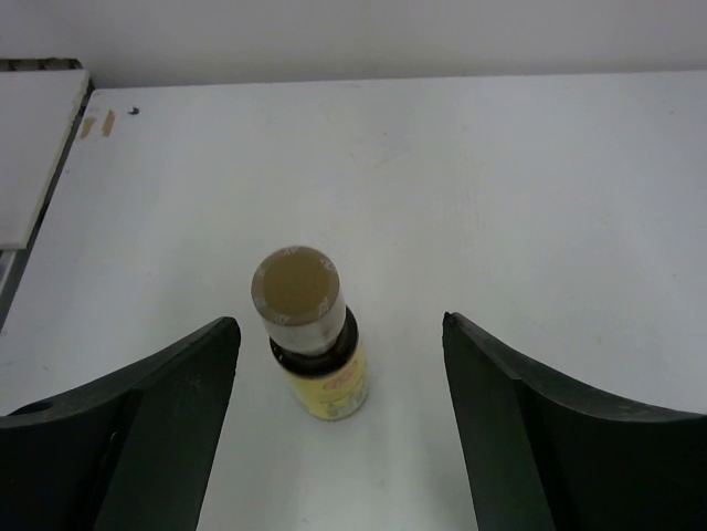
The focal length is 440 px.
Query: How far does the camera sit from the spot at (x=340, y=406)? (in centimeters) A rough figure will do. Leave out the unit.
Result: 22
Query: What's the range from the camera to the spot at (x=265, y=249)? (in centimeters) A rough figure will do. Leave out the unit.
Result: 32
Query: Tell me: the spot at (x=544, y=346) or the spot at (x=317, y=92), which is nearer the camera?
Result: spot at (x=544, y=346)
Query: As seen in the photo, which lies farther from the camera: the spot at (x=567, y=86) or the spot at (x=372, y=283)?
Result: spot at (x=567, y=86)
